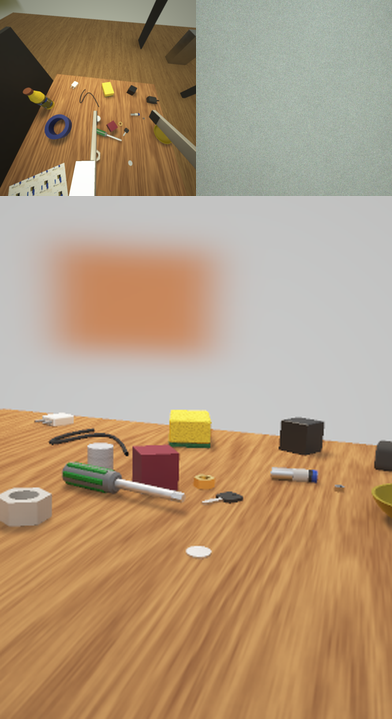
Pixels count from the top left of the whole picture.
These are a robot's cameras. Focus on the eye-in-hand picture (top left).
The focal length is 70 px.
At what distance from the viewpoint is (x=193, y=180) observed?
95.6 centimetres

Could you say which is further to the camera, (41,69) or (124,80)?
(124,80)

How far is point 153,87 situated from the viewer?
513 millimetres

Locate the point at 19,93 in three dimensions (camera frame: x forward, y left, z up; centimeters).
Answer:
(38.9, 42.3, 2.4)

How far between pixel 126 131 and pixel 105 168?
0.189 metres

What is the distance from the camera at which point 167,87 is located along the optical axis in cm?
162.8

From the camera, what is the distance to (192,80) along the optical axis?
1.737 m

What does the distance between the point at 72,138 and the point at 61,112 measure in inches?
6.10

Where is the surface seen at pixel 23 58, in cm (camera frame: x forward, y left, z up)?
(38.9, 40.2, 21.1)

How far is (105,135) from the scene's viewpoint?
13.81 inches

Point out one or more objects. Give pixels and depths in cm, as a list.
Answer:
- coin (130,162): 32.2 cm
- screwdriver (105,134): 35.1 cm
- cube (111,126): 35.4 cm
- key (126,131): 37.7 cm
- cylinder (98,118): 37.8 cm
- battery (135,114): 40.8 cm

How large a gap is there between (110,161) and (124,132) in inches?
5.65

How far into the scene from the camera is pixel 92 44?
2.327 metres

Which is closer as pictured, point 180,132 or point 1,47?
point 1,47

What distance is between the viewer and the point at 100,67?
186.9 centimetres

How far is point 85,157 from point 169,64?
2.855 m

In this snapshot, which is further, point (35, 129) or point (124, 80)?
point (124, 80)

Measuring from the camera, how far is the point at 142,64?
1.960 meters
